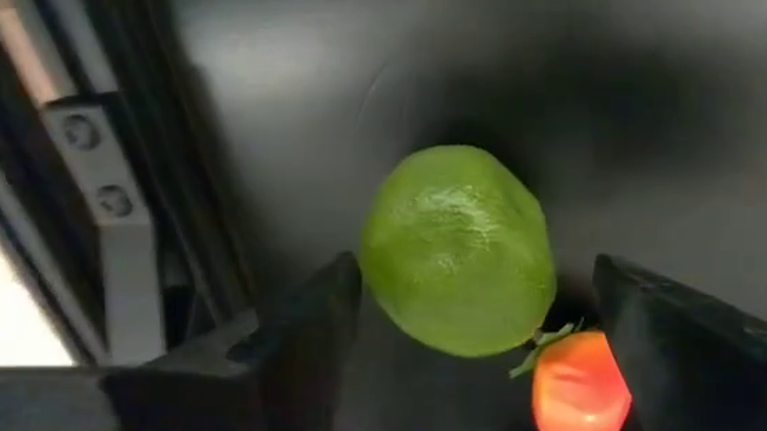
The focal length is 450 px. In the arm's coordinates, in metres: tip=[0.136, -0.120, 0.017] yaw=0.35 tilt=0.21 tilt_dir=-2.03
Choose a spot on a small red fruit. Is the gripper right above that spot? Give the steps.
Small red fruit: pixel (580, 383)
Spot straight below the gripper: (480, 272)
Gap right in the image ~ 0.029 m
Gap up in the image ~ -0.034 m
Image right, in the arm's axes = (cos(yaw), sin(yaw)) = (cos(0.35), sin(0.35)) = (0.939, 0.343)
Image up, in the arm's axes = (-sin(yaw), cos(yaw)) = (-0.343, 0.939)
Move = gap right * image right + gap up * image up = 0.029 * (0.939, 0.343) + (-0.034) * (-0.343, 0.939) = (0.039, -0.022) m
Goal = tip + move = (0.136, -0.120) + (0.039, -0.022) = (0.175, -0.142) m
Distance to move = sqrt(0.039**2 + (-0.022)**2) = 0.045 m
Lined up (within 0.02 m)? 0.045 >= 0.02, so no
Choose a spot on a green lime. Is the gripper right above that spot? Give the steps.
Green lime: pixel (457, 248)
Spot straight below the gripper: (480, 272)
Gap right in the image ~ -0.004 m
Gap up in the image ~ 0.012 m
Image right, in the arm's axes = (cos(yaw), sin(yaw)) = (cos(0.35), sin(0.35)) = (0.939, 0.343)
Image up, in the arm's axes = (-sin(yaw), cos(yaw)) = (-0.343, 0.939)
Move = gap right * image right + gap up * image up = -0.004 * (0.939, 0.343) + 0.012 * (-0.343, 0.939) = (-0.008, 0.010) m
Goal = tip + move = (0.136, -0.120) + (-0.008, 0.010) = (0.128, -0.110) m
Distance to move = sqrt((-0.008)**2 + 0.010**2) = 0.013 m
Lined up (within 0.02 m)? 0.013 < 0.02, so yes
